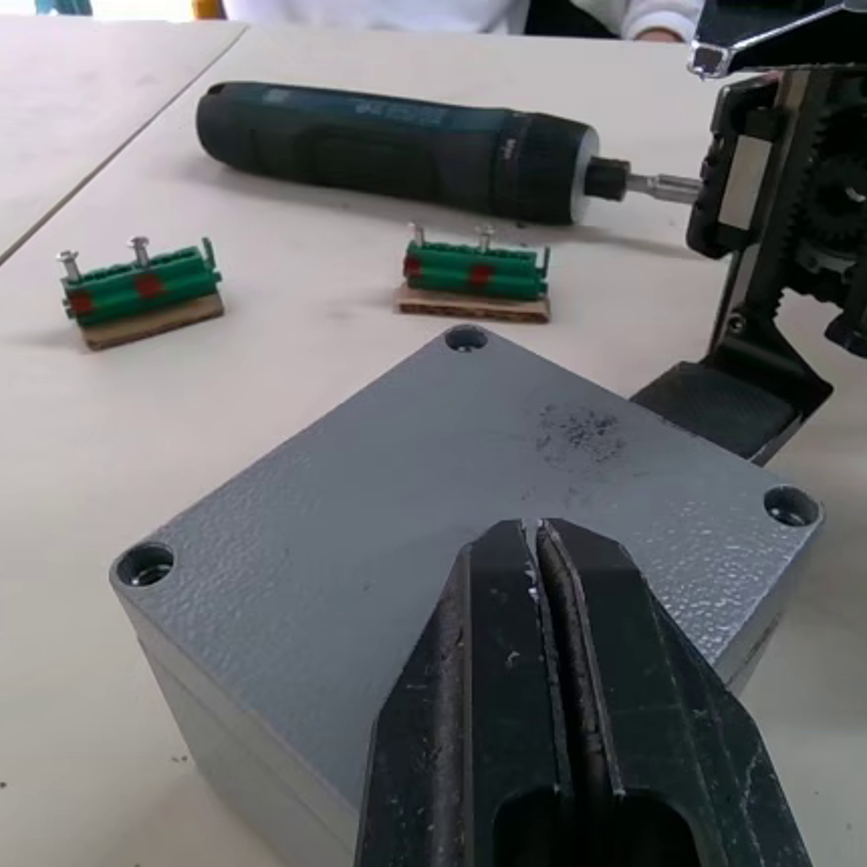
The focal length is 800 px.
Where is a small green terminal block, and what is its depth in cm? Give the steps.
Pixel: (144, 297)
Edge pixels: (65, 304), (219, 272)
Size in the image = √((219 - 65)² + (304 - 272)²) = 157 px
True size ≈ 4.8 cm
Distance = focal length · true size / size in the image = 800 · 4.8 / 157 = 24.5 cm
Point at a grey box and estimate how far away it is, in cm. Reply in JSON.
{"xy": [279, 603], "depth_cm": 10.6}
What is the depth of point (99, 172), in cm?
34.2
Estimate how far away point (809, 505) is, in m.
0.119
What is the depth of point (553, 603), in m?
0.088
